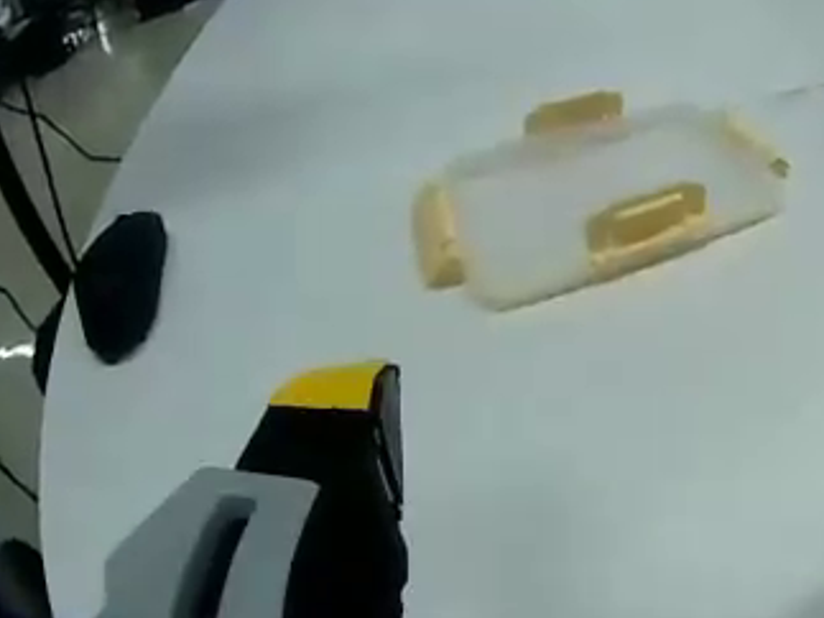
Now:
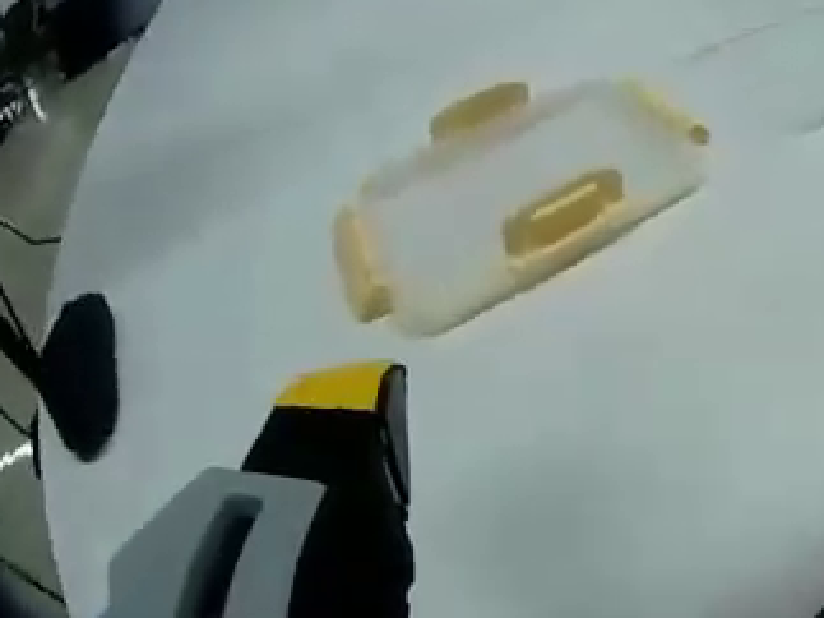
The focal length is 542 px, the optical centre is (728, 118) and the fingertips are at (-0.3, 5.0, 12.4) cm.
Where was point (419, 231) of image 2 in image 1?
[502, 213]
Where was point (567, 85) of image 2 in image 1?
[660, 104]
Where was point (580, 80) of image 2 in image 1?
[673, 101]
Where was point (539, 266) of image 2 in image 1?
[618, 263]
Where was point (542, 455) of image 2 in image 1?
[589, 442]
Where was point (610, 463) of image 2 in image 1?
[655, 459]
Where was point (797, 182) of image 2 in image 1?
out of view
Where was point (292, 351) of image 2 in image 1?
[351, 304]
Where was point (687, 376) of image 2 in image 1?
[743, 386]
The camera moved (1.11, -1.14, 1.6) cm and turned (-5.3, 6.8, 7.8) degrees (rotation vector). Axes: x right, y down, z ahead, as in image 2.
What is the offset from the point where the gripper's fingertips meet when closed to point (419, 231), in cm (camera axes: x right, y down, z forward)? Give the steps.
In image 1: (502, 213)
Lens distortion: too large to triangulate
Estimated depth ≈ 23.0 cm
Right of the camera ≈ -15.1 cm
Down from the camera ≈ 5.5 cm
Offset = (right, down, depth) − fingertips = (-15.1, 5.5, 23.0) − (-0.3, 5.0, 12.4) = (-14.8, 0.5, 10.6) cm
Would closing now pinch that exact spot? no
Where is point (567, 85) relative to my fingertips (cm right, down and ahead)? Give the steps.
In image 1: (660, 104)
Lens distortion: too large to triangulate
Estimated depth ≈ 34.2 cm
Right of the camera ≈ -10.5 cm
Down from the camera ≈ -2.2 cm
Offset = (right, down, depth) − fingertips = (-10.5, -2.2, 34.2) − (-0.3, 5.0, 12.4) = (-10.2, -7.2, 21.8) cm
Would closing now pinch that exact spot? no
